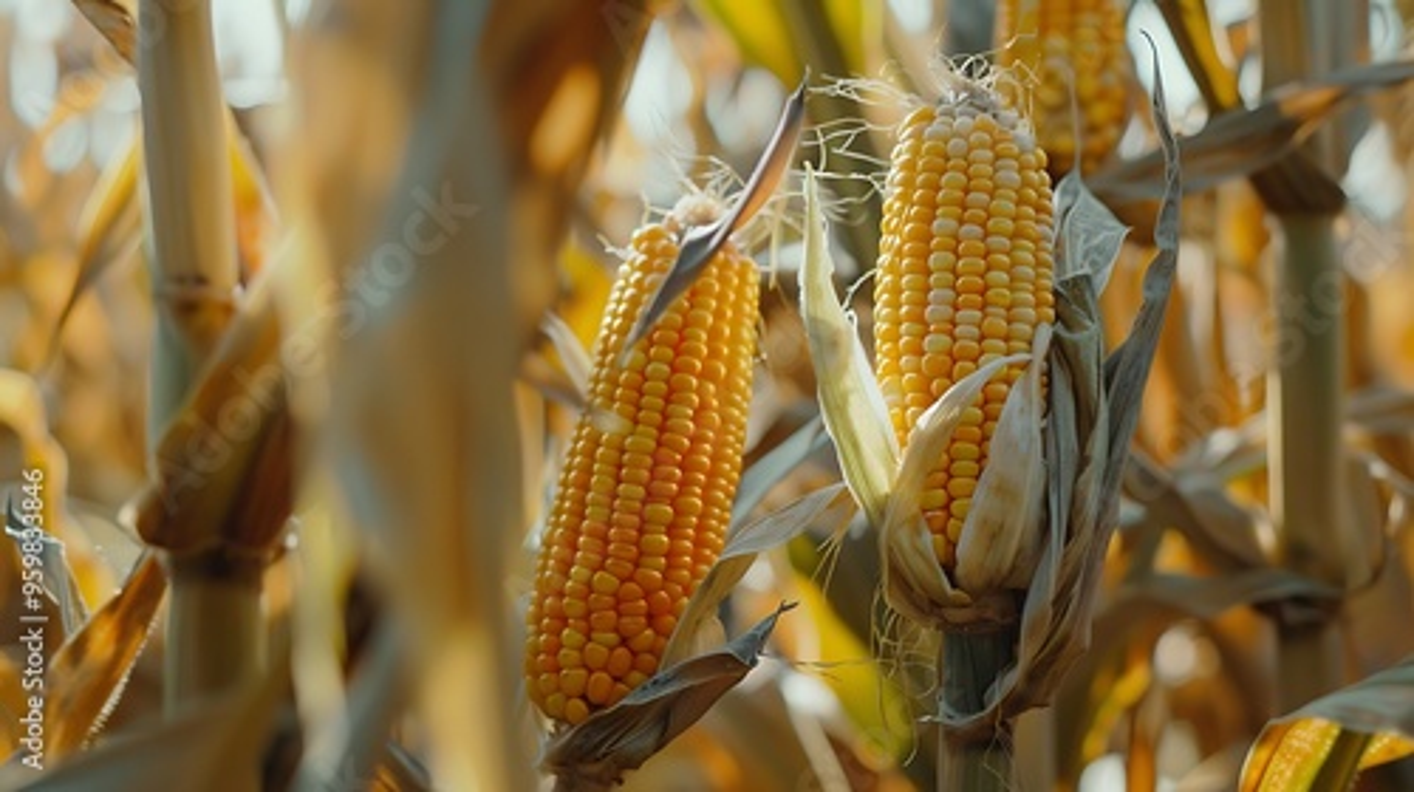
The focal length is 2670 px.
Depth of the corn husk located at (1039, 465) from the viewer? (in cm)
85cm from the camera.
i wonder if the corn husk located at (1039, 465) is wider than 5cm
Yes
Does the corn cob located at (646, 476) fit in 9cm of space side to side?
Yes
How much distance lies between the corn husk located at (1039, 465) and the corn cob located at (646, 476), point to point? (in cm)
Roughly 13cm.
